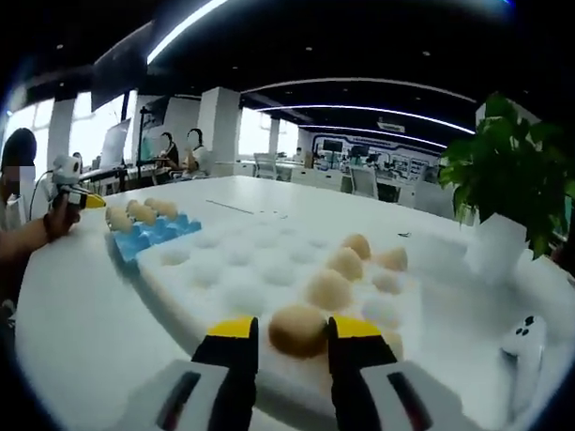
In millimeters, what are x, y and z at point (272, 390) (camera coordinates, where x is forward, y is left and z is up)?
(78, 10, -97)

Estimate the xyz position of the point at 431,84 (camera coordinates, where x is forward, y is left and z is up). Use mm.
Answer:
(2148, -2414, 2305)

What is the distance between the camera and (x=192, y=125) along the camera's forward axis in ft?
13.85

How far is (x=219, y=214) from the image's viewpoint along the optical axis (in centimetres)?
45.3

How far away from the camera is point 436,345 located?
0.12 meters

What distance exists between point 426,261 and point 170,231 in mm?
432

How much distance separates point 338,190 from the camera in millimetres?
2566

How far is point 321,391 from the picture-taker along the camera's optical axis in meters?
0.07

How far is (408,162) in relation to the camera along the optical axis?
4520 millimetres

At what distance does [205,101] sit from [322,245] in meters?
4.91

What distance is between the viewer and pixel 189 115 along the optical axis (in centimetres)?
407.4

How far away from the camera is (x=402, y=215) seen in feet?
2.04

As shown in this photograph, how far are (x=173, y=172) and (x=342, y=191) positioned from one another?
225.9 centimetres

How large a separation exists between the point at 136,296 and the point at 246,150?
17.857ft

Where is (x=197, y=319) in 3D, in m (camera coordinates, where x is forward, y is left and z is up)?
(0.118, 0.066, -0.074)

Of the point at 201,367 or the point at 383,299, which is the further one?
the point at 383,299

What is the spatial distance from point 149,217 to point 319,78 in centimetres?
399.2

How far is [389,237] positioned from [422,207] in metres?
1.44

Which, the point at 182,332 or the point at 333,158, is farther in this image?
the point at 333,158

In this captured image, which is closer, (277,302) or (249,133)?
(277,302)

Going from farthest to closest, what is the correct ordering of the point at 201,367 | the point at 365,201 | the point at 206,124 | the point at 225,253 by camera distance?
the point at 206,124 → the point at 365,201 → the point at 225,253 → the point at 201,367

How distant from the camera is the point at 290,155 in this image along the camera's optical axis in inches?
228.23

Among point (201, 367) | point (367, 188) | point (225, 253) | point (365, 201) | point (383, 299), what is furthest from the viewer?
point (367, 188)
